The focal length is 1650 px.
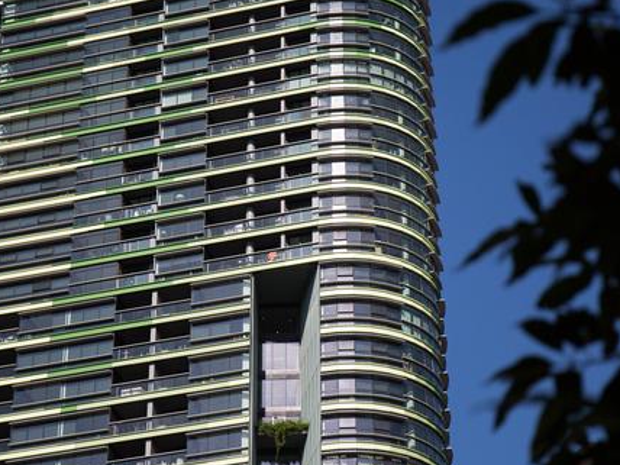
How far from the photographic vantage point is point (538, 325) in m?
8.54

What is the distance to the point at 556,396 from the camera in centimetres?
800

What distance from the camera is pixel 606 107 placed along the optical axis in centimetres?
828

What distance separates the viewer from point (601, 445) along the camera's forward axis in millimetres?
7831

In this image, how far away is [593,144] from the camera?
26.3ft

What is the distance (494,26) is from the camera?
26.0 feet

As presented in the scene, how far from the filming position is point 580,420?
7.84 m

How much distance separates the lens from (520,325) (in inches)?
334

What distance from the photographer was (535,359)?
8266 millimetres
